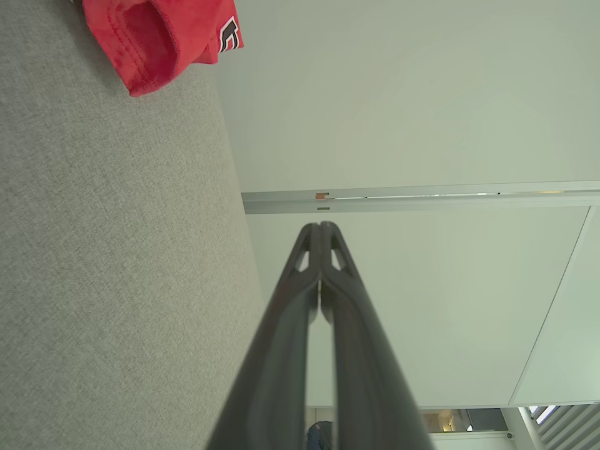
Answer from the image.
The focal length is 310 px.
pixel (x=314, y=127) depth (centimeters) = 73
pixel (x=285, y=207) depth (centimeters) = 86
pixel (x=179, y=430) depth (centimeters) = 29
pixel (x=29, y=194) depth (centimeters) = 15
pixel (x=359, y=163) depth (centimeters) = 76
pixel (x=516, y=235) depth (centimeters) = 82
